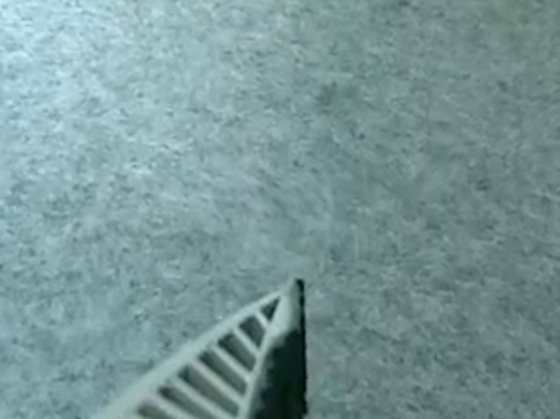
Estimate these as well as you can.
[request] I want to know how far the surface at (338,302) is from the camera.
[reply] The camera is 0.271 meters from the surface at (338,302).
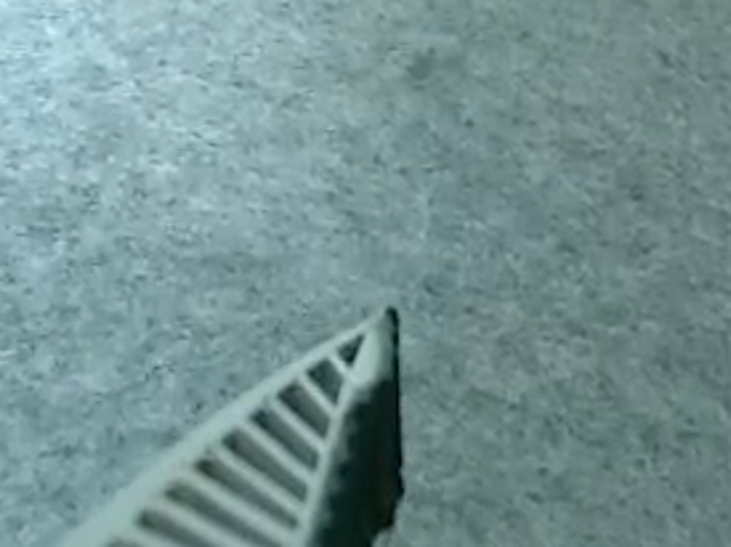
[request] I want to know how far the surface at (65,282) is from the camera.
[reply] The camera is 0.314 meters from the surface at (65,282).
